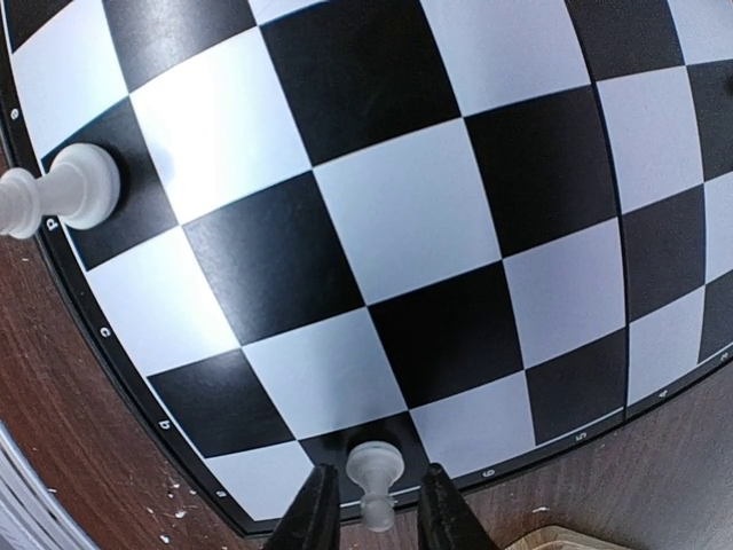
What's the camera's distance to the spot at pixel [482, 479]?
4.2in

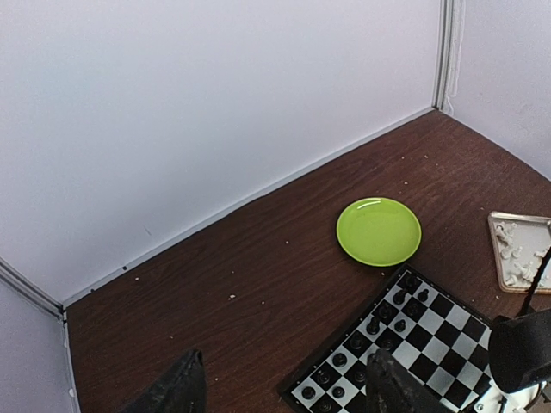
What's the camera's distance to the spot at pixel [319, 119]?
23.9in

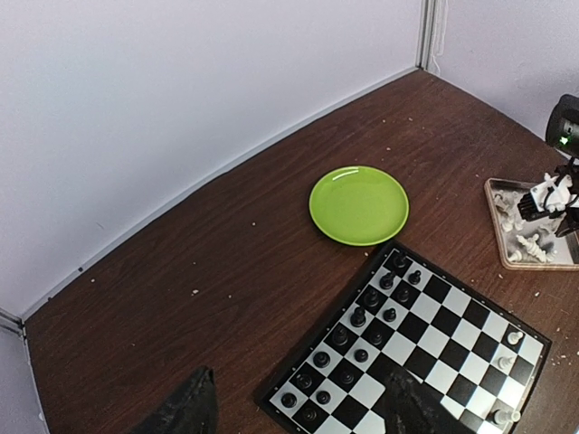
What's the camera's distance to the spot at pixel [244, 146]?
22.7in

